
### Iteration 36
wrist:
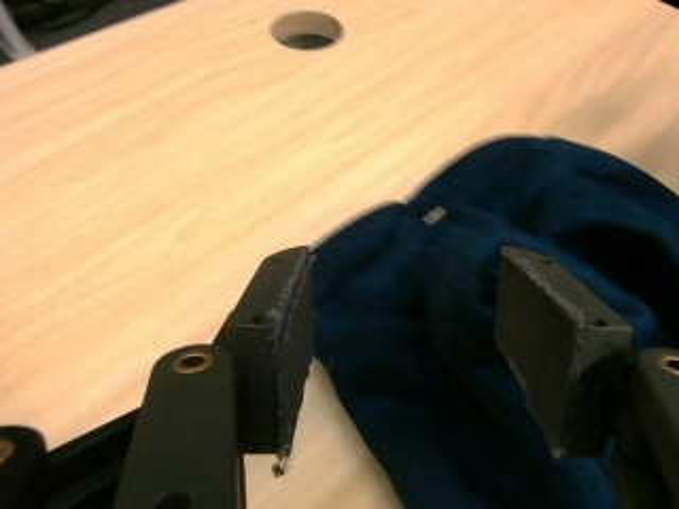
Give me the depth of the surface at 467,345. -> Measured from the camera, the surface at 467,345 is 15.1cm away.
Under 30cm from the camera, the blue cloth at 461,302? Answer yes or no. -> Yes
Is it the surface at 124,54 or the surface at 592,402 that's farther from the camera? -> Of the pair the surface at 124,54 and the surface at 592,402, the one farther out is the surface at 124,54.
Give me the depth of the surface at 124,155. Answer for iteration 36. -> The surface at 124,155 lies at roughly 25.0cm from the camera.

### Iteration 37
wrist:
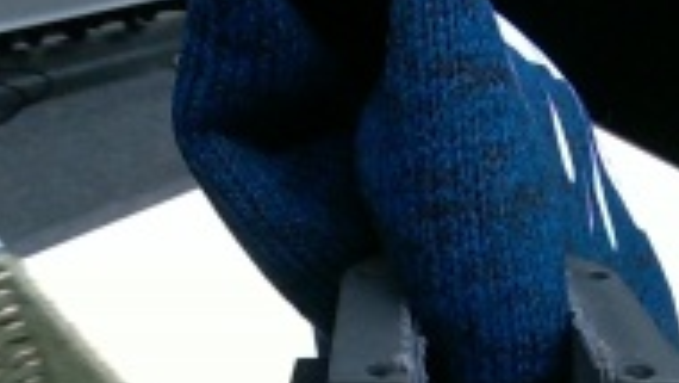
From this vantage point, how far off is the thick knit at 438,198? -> From where the picture was taken, the thick knit at 438,198 is about 8.7cm away.
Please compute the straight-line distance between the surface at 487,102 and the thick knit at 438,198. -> The actual distance between the surface at 487,102 and the thick knit at 438,198 is close to 1.3cm.
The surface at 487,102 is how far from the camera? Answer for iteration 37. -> The camera is separated from the surface at 487,102 by 8.9cm.
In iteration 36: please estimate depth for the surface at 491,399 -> The distance from the camera to the surface at 491,399 comes out to 14.2cm.
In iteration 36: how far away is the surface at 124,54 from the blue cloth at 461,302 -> Between the blue cloth at 461,302 and the surface at 124,54, the distance is 27.0cm.
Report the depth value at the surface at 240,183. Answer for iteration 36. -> The image puts the surface at 240,183 at a depth of 24.1cm.
